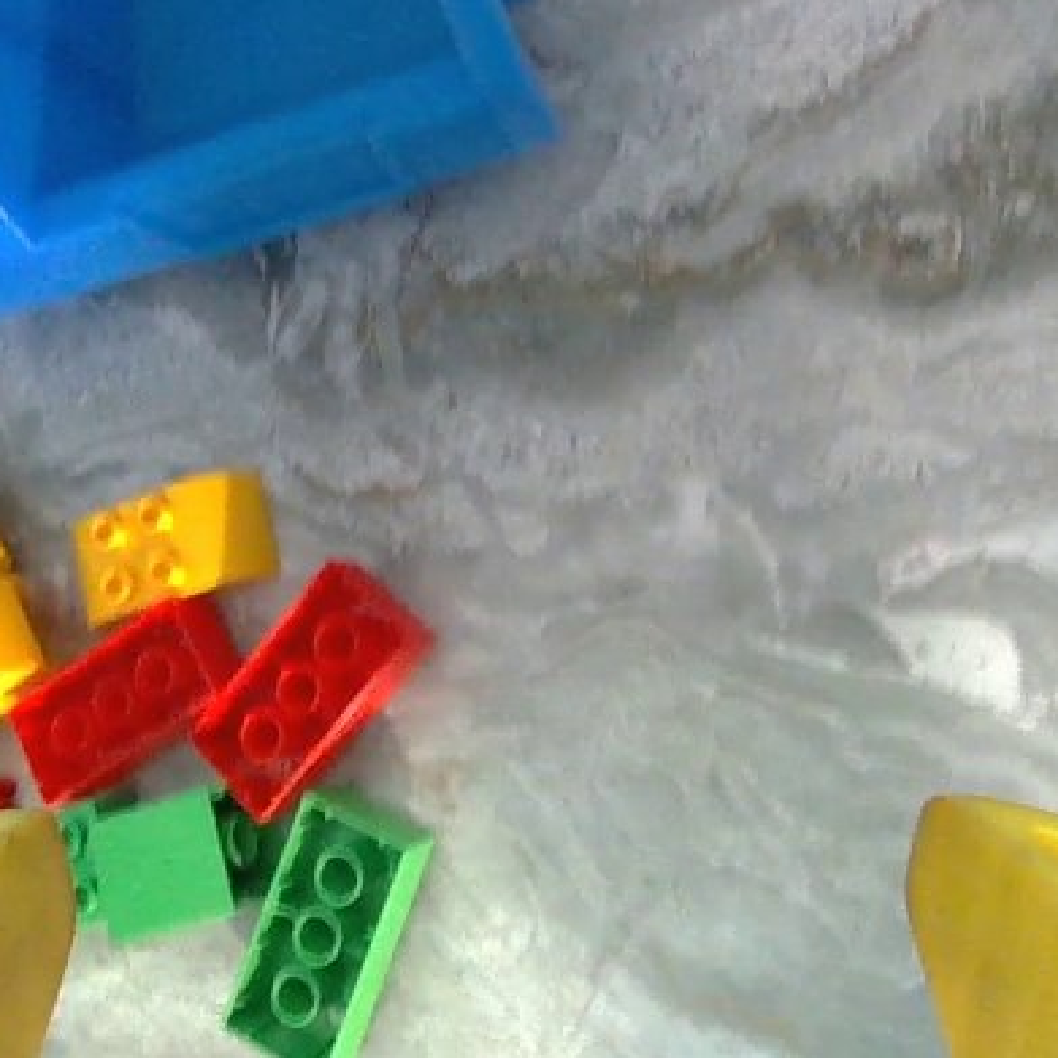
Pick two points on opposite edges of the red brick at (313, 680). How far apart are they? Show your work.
Physical size ≈ 6.8 cm
Edge pixels: (226, 781), (391, 592)
Size in pixels = √((391 - 226)² + (781 - 592)²) = 251 px
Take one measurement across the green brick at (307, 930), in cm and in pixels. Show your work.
Physical size ≈ 3.5 cm
Edge pixels: (262, 914), (390, 959)
Size in pixels = √((390 - 262)² + (959 - 914)²) = 136 px
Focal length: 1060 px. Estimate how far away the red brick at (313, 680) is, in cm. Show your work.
Depth = focal length · physical size / size in pixels = 1060 · 6.8 / 251 = 28.7 cm
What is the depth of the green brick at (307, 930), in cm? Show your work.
Depth = focal length · physical size / size in pixels = 1060 · 3.5 / 136 = 27.3 cm
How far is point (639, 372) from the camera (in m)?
0.282
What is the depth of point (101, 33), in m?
0.340
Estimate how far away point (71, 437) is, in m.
0.339
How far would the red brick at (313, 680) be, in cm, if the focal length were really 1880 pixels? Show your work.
Depth = focal length · physical size / size in pixels = 1880 · 6.8 / 251 = 50.9 cm
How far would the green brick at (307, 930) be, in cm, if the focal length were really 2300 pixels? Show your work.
Depth = focal length · physical size / size in pixels = 2300 · 3.5 / 136 = 59.2 cm
